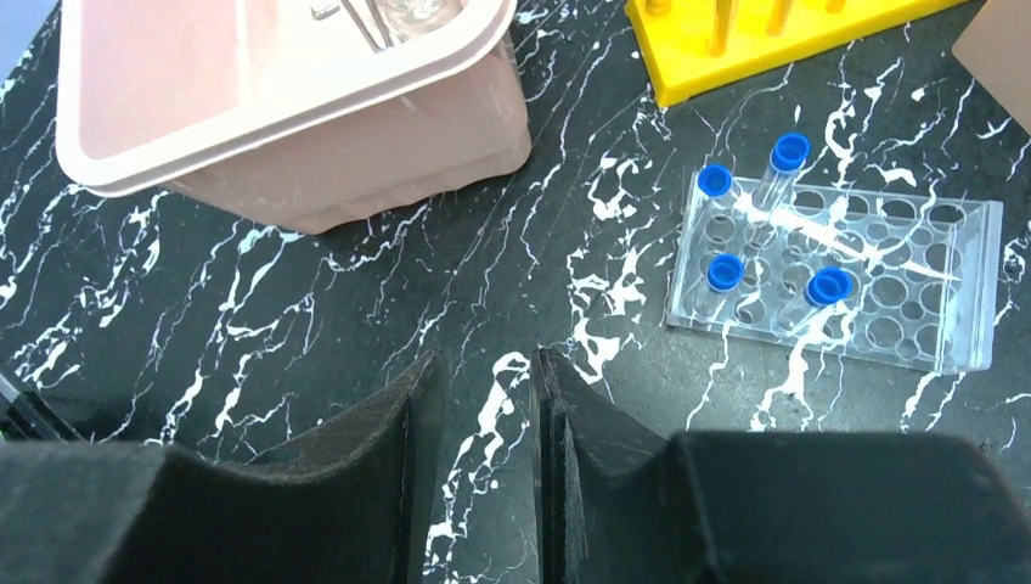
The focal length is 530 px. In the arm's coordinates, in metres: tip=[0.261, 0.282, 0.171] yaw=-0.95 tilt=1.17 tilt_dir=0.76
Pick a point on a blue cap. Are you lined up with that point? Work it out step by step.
Blue cap: pixel (789, 155)
Where the gripper would land if lowered vertically: (582, 397)
Offset right in the picture ≈ 0.102 m
Offset up in the picture ≈ 0.086 m
Picture right, in the arm's axes = (cos(yaw), sin(yaw)) = (cos(-0.95), sin(-0.95)) = (0.582, -0.813)
Picture up, in the arm's axes = (-sin(yaw), cos(yaw)) = (0.813, 0.582)
Move = offset right × picture right + offset up × picture up = 0.102 × (0.582, -0.813) + 0.086 × (0.813, 0.582) = (0.129, -0.033) m
Target = tip + move = (0.261, 0.282) + (0.129, -0.033) = (0.390, 0.249) m
Length of the move = √(0.129² + (-0.033)²) = 0.133 m
Lined up (within 0.02 m)? 0.133 ≥ 0.02, so no
